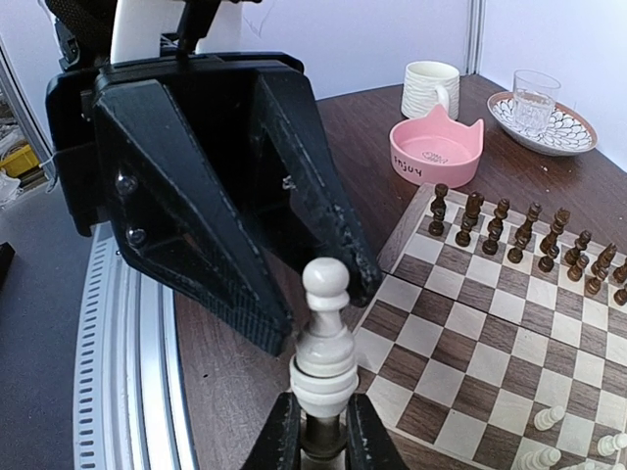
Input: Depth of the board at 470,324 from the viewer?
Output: About 24.5cm
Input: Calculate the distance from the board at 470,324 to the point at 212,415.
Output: About 22.5cm
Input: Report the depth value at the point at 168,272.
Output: About 9.3cm
